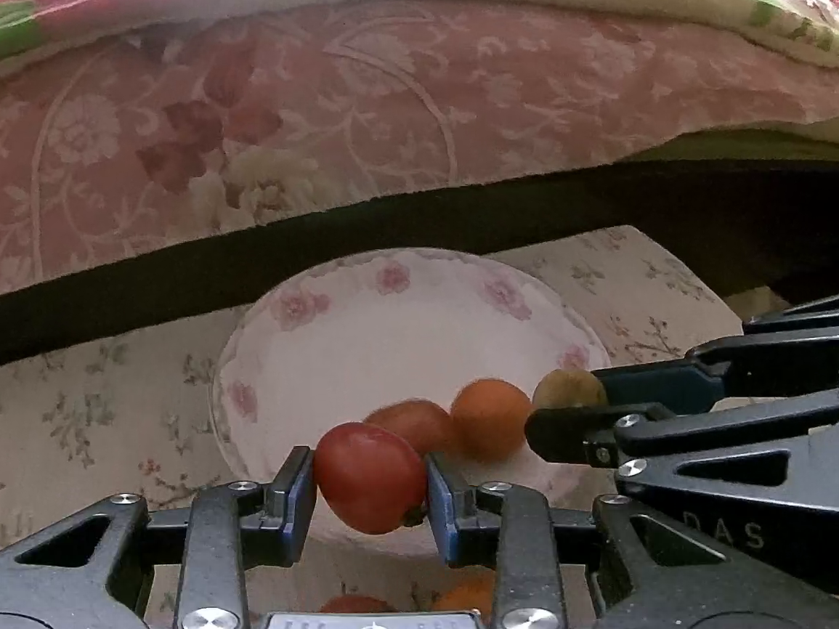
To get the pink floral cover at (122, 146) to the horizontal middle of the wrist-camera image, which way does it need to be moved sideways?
right
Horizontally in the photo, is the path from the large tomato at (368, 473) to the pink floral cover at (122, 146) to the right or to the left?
left
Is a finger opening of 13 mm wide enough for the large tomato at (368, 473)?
No
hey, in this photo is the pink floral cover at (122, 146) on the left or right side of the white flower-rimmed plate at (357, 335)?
left
